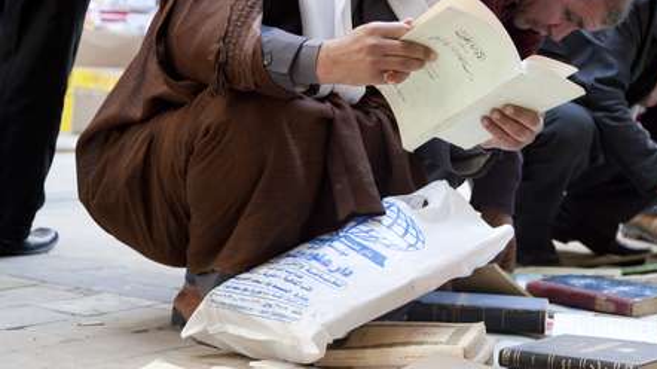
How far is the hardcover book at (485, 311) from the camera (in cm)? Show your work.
Edge pixels: (404, 307), (548, 317)
Real size: about 29.1 cm
Size in pixels = sqrt((548 - 404)^2 + (317 - 307)^2) = 144 px
Focal length: about 2320 px
Distance from the camera = focal length * real size / size in pixels = 2320 * 29.1 / 144 = 468.8 cm
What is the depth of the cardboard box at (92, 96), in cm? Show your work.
Edge pixels: (106, 68), (61, 133)
Real size: about 37.2 cm
Size in pixels = sqrt((106 - 61)^2 + (133 - 68)^2) = 79 px
Distance from the camera = focal length * real size / size in pixels = 2320 * 37.2 / 79 = 1092.5 cm
